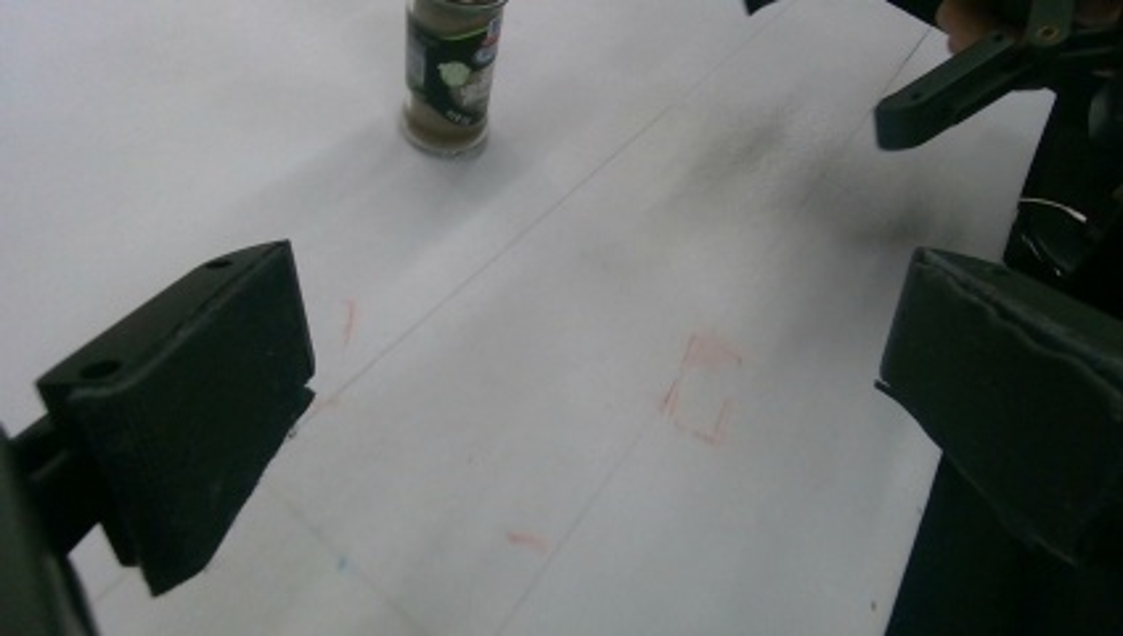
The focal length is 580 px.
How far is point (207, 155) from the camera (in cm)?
23.9
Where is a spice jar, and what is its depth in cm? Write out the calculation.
Pixel: (451, 123)
Edges: (405, 74), (489, 78)
Apparent size = sqrt((489 - 405)^2 + (78 - 74)^2) = 84 px
Real size: about 3.5 cm
Distance = focal length * real size / apparent size = 580 * 3.5 / 84 = 24.2 cm
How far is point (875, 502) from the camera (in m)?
0.228
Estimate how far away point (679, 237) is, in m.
0.277
